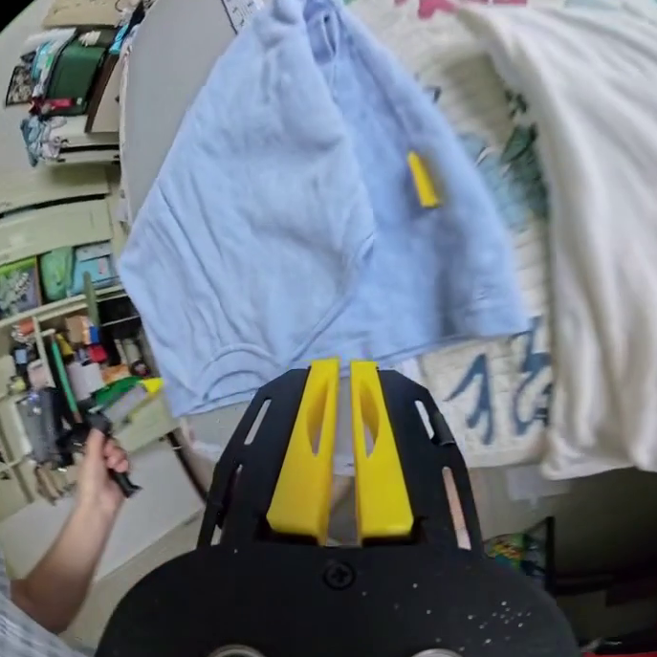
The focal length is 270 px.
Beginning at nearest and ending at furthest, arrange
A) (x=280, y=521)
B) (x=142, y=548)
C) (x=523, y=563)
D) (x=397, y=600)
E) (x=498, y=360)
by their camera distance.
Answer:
(x=397, y=600)
(x=280, y=521)
(x=498, y=360)
(x=523, y=563)
(x=142, y=548)

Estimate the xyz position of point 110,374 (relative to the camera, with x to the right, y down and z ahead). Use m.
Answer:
(-2.185, 0.360, 2.148)

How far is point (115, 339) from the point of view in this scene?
7.599 feet

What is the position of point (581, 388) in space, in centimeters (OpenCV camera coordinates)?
(22.9, 4.4, 17.1)

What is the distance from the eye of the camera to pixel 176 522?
242.2 cm

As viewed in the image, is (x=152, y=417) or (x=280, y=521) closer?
(x=280, y=521)

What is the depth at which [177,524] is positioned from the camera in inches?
95.29

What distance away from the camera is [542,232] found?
0.642 feet

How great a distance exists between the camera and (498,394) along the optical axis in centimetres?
24.3

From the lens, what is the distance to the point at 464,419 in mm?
272

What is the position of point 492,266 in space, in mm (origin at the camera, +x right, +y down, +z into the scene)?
(134, -56, 195)

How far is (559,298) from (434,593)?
0.253m

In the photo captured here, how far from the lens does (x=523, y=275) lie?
0.212 metres

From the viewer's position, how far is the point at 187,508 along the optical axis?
260.0 cm

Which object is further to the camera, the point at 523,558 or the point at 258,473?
the point at 523,558

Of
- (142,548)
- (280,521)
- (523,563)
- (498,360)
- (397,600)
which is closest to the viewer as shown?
(397,600)

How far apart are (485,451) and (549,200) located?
0.279 metres

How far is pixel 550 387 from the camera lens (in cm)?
20.6

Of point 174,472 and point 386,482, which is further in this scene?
point 174,472

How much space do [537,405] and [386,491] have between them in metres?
0.256

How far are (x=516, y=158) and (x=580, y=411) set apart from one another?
9.62 inches

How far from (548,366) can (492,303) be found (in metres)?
0.095

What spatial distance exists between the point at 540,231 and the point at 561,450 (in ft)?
0.739
